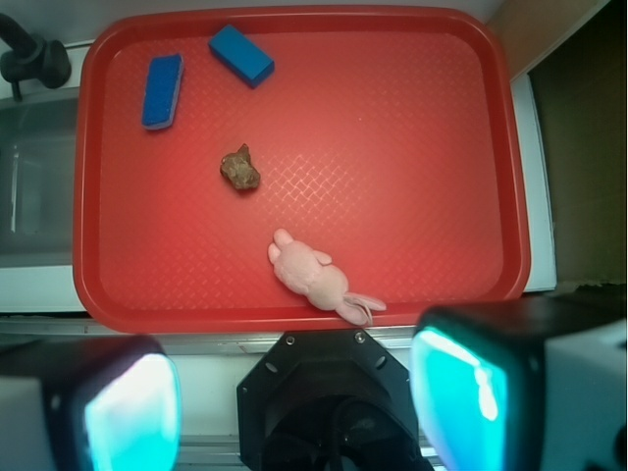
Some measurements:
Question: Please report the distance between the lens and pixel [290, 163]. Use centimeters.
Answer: approx. 30.3 cm

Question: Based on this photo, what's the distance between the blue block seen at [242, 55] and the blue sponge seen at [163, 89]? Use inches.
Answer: approx. 3.2 in

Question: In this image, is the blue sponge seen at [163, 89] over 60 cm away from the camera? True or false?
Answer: false

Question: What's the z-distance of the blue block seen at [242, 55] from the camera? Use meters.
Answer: approx. 0.299 m

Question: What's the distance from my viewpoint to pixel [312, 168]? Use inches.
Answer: approx. 11.9 in

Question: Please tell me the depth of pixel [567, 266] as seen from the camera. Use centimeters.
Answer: approx. 29.1 cm

